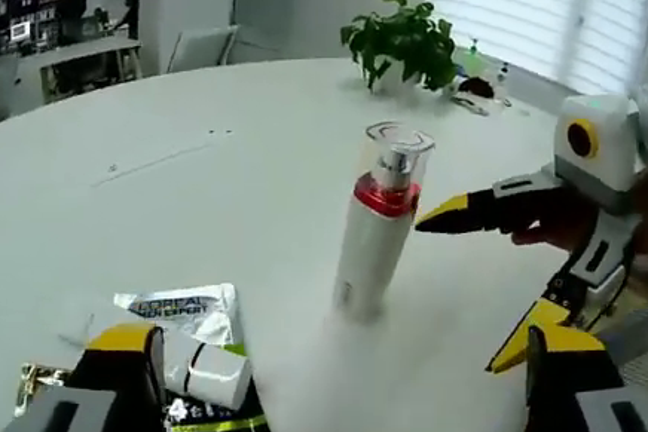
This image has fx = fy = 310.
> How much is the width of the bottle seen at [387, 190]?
42 mm wide.
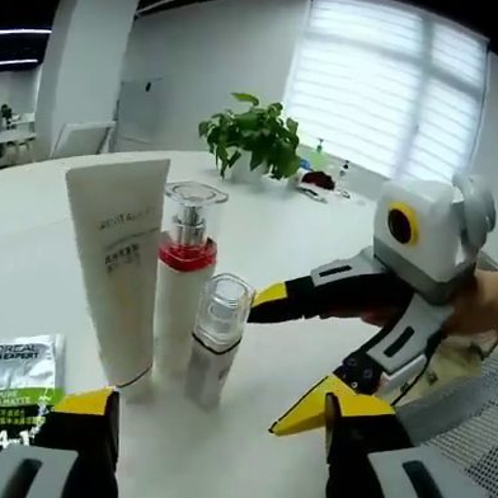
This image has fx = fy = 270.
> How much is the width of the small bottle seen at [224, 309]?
33 mm wide.
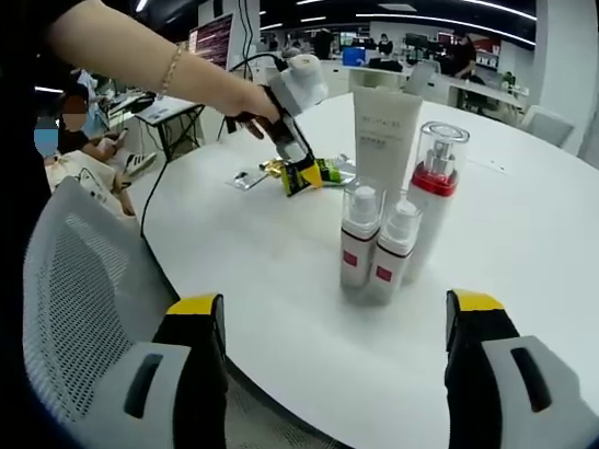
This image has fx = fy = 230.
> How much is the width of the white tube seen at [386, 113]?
50 mm wide.
